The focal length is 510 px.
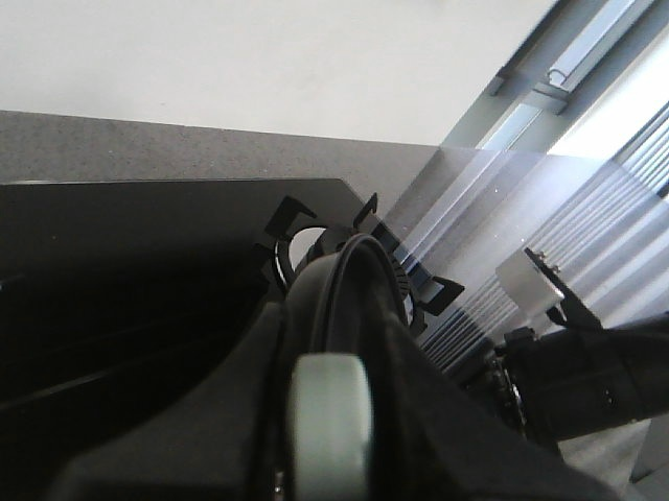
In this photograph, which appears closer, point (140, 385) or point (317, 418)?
point (317, 418)

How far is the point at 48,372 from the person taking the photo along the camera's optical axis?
1.016ft

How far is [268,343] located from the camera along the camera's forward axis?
101 mm

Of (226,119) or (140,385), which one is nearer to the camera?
(140,385)

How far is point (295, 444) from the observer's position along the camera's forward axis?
0.08 meters

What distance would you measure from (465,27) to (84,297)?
2.313 ft

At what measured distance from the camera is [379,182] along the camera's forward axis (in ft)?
2.69

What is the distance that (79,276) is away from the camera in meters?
0.37

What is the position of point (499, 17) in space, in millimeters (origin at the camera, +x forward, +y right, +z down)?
(862, 273, -351)

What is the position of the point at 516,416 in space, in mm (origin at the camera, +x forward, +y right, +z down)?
(308, 108, 113)

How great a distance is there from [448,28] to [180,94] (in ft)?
1.45

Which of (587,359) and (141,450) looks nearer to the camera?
(141,450)

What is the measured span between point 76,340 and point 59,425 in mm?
57

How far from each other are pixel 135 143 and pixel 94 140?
0.04 m

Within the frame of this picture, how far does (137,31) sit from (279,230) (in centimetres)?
23.0

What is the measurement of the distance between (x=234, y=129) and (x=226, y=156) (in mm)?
70

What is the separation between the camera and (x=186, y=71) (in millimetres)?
556

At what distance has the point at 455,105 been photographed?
101.8 centimetres

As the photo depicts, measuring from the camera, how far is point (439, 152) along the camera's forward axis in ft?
3.67

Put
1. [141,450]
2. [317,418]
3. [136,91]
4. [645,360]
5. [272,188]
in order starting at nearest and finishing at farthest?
[141,450] → [317,418] → [645,360] → [136,91] → [272,188]

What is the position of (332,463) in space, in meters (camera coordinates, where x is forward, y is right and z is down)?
(0.079, 0.000, 0.036)

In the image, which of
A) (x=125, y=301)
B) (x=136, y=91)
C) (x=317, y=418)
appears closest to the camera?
(x=317, y=418)

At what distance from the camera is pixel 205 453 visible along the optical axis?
62 millimetres
